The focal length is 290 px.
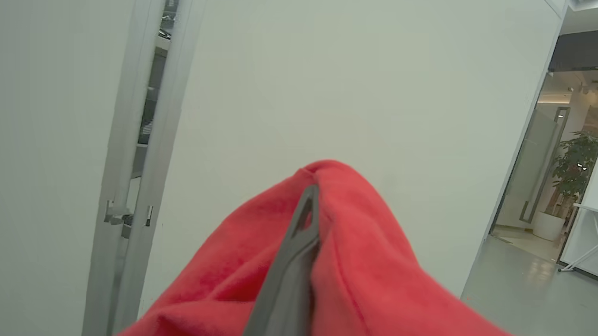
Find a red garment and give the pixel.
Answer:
[385,289]

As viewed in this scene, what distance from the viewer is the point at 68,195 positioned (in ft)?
1.416

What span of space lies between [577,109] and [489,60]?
14.080 feet

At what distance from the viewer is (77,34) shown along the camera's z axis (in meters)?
0.393

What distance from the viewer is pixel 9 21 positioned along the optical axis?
359 millimetres

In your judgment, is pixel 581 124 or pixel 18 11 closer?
pixel 18 11

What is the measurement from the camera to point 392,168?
678 mm

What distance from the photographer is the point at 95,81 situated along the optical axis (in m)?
0.414

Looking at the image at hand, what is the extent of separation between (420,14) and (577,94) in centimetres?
456.8

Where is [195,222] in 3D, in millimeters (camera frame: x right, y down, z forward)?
(-181, 96, 519)

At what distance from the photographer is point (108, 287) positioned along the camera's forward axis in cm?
48.4

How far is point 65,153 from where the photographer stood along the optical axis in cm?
41.9

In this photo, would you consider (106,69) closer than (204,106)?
Yes

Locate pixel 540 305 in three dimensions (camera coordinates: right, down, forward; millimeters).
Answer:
(1684, 966, 1889)

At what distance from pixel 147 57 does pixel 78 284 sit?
369 mm

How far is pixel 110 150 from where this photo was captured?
443 mm

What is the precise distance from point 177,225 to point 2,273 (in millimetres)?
243

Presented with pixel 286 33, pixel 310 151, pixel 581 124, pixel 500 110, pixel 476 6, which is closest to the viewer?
pixel 286 33
